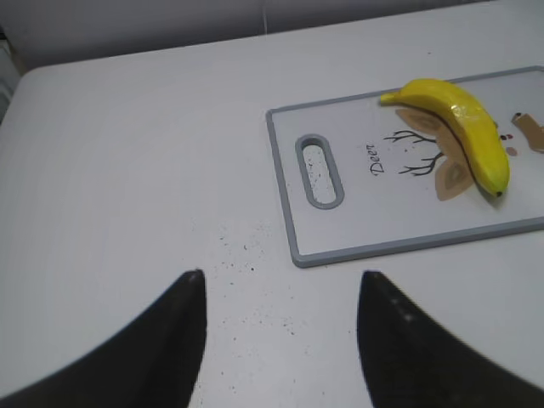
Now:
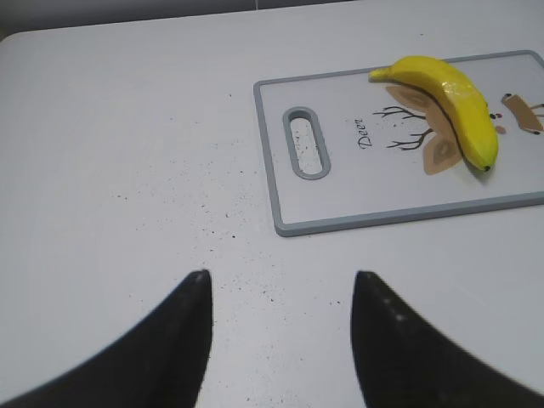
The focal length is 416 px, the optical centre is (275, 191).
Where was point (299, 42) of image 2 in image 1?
[308, 66]
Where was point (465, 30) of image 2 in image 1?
[473, 47]
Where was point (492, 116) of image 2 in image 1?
[503, 137]
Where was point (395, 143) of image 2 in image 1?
[407, 168]
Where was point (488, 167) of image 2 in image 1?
[500, 193]
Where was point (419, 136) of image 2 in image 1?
[430, 160]
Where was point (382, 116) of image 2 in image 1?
[393, 140]
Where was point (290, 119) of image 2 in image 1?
[302, 147]
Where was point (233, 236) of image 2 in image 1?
[252, 269]
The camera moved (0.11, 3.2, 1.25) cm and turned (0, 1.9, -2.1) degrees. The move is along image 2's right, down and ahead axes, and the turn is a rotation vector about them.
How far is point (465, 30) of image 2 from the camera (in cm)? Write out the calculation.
Match in image 1: (473, 47)
Lens distortion: small
With the camera's turn undone = (473, 47) rotated by (0, -1.9, 2.1) degrees = (461, 56)
Parallax in y = 56 - 30 = 26 px
Pixels from centre = 56 - 191 = -135 px
Depth = (focal length * move down - pixels from centre * move ahead) / parallax = (416 * 3.2 - (-135) * 1.25) / 26 = (1331.2 - (-168.75)) / 26 = 1499.95 / 26 = 57.7 cm
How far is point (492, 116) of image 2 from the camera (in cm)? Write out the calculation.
Match in image 1: (503, 137)
Lens distortion: small
With the camera's turn undone = (503, 137) rotated by (0, -1.9, 2.1) degrees = (487, 146)
Parallax in y = 146 - 116 = 30 px
Pixels from centre = 146 - 191 = -45 px
Depth = (focal length * move down - pixels from centre * move ahead) / parallax = (416 * 3.2 - (-45) * 1.25) / 30 = (1331.2 - (-56.25)) / 30 = 1387.45 / 30 = 46.2 cm
